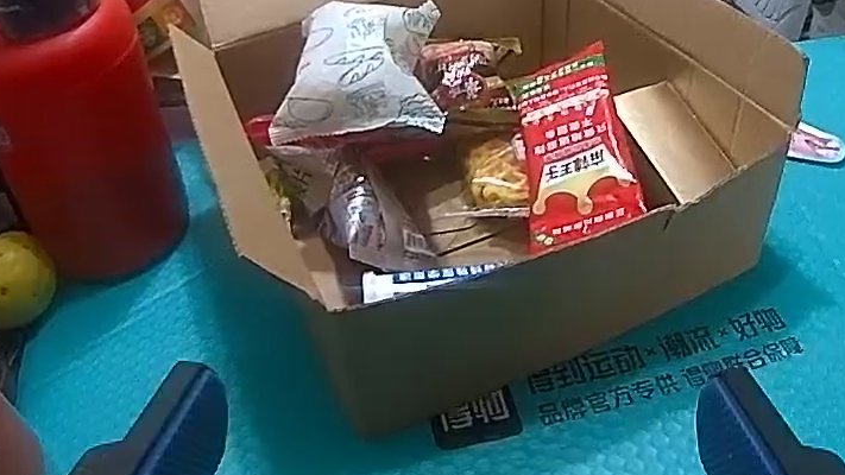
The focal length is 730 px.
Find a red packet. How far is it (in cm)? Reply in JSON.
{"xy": [578, 169], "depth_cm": 36.5}
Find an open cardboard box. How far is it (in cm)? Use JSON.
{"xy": [578, 323], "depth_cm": 31.6}
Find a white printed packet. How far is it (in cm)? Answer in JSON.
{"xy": [358, 80], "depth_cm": 35.7}
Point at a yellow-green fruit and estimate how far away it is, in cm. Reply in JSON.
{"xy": [13, 282], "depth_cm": 34.4}
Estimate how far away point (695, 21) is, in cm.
37.5
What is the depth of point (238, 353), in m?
0.347
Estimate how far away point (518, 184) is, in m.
0.388
